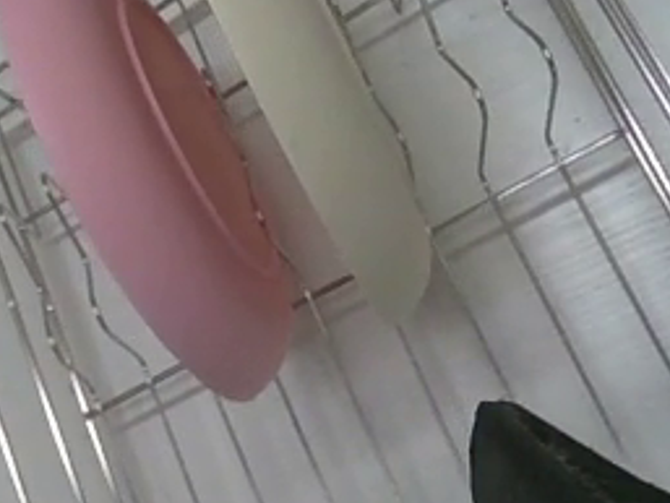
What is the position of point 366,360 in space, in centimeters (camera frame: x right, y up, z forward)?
(1.3, -5.0, 47.0)

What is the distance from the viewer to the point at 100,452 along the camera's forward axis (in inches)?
20.02

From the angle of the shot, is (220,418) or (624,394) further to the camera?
(220,418)

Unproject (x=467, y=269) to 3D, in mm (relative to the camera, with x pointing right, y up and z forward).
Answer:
(57, -9, 460)

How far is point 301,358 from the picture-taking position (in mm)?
480

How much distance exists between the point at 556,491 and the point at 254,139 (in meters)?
0.404

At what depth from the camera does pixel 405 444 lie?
45.9 centimetres

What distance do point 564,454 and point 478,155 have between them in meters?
0.355

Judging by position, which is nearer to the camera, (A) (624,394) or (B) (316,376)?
(A) (624,394)

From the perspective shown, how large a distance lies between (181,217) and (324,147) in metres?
0.055

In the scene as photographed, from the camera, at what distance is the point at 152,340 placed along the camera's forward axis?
508 mm

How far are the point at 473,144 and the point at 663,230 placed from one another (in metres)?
0.088

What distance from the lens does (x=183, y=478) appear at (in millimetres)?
491

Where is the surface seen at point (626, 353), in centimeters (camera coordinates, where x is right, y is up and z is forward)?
(11.8, -4.2, 43.3)

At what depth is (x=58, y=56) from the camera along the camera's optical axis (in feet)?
1.011

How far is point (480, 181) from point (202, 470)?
7.46 inches

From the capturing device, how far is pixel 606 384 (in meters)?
0.434

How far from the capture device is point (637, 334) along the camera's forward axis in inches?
17.03

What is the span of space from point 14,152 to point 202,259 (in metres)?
0.270

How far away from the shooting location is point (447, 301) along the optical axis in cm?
46.1
